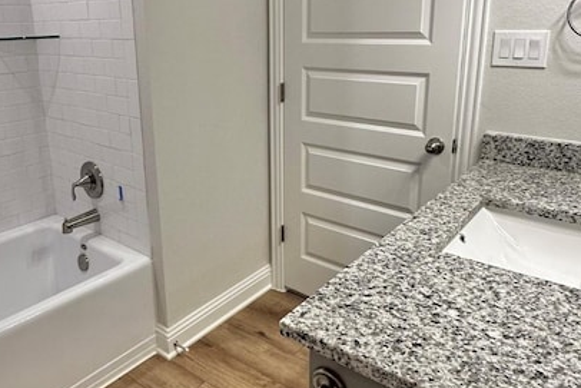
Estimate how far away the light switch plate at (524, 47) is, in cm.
169.7
